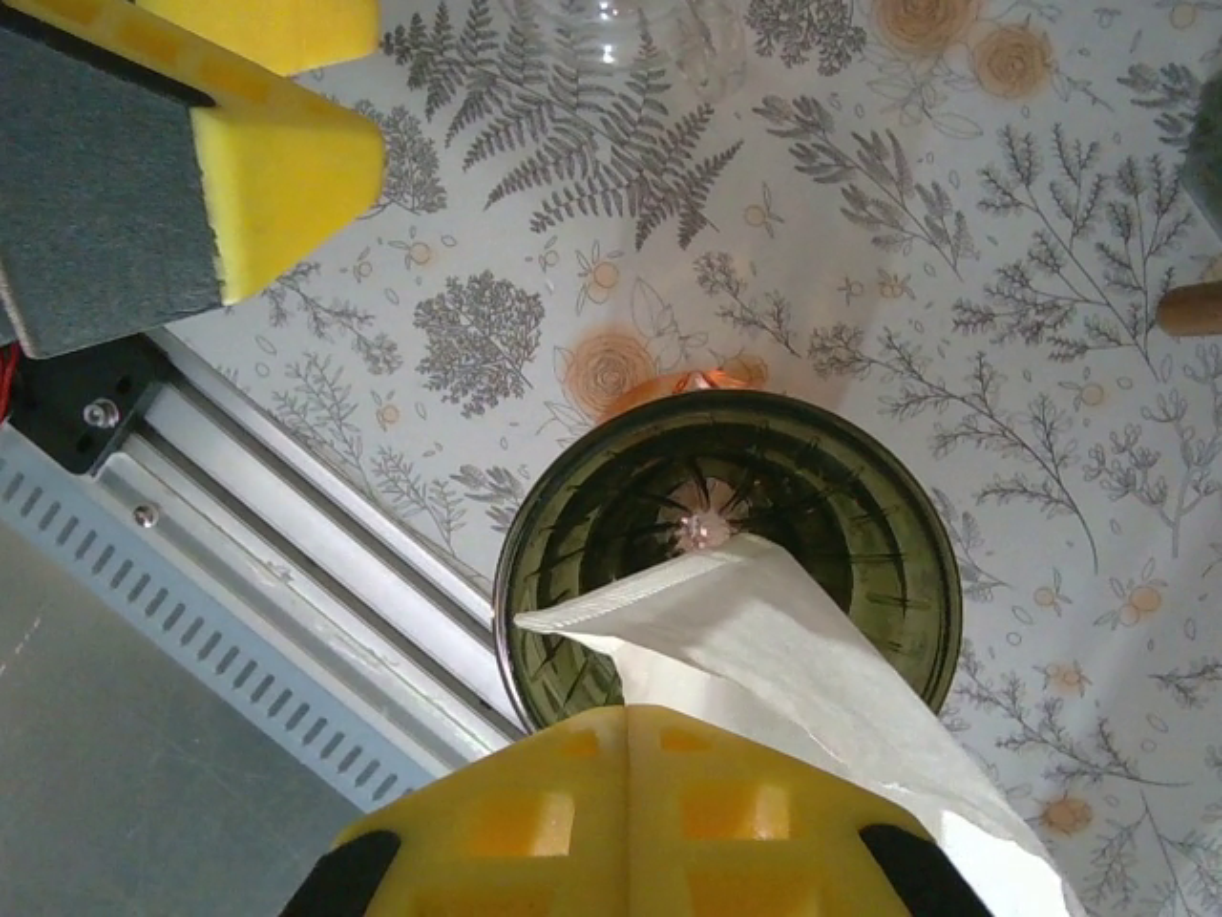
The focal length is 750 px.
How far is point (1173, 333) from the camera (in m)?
0.287
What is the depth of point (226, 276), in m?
0.128
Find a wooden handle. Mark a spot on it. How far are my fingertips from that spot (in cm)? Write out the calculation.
Where the fingertips would meet: at (626, 742), depth ≈ 9.3 cm
Wooden handle: at (1190, 310), depth ≈ 27.3 cm
Ahead = object depth − fingertip depth = 27.3 − 9.3 = 18.0 cm
Right of the fingertips ≈ 21.2 cm
Down from the fingertips ≈ -9.0 cm
Total distance = √(ahead² + right² + down²) = √(18.0² + 21.2² + (-9.0)²) = 29.2 cm
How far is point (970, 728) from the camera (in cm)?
33.7
